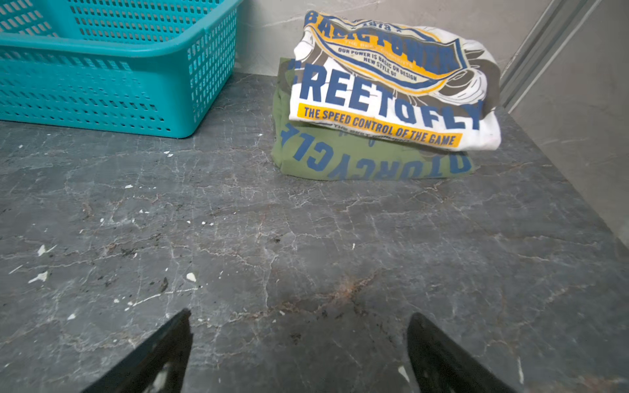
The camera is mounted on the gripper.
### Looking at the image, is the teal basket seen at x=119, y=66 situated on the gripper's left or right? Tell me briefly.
The answer is left.

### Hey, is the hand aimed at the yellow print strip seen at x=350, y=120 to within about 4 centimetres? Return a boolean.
false

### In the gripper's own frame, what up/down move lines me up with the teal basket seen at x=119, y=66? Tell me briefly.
You'd move 9.7 centimetres up.

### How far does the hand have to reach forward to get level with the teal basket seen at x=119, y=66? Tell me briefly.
Around 15.7 centimetres forward.

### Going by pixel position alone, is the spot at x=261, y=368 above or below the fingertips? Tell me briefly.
In the image, the spot at x=261, y=368 is below the fingertips.

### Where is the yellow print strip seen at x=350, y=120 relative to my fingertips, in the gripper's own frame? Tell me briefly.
You'd move 4.1 centimetres right, 5.6 centimetres up and 14.9 centimetres forward.

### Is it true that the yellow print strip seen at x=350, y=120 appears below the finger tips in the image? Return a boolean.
False.

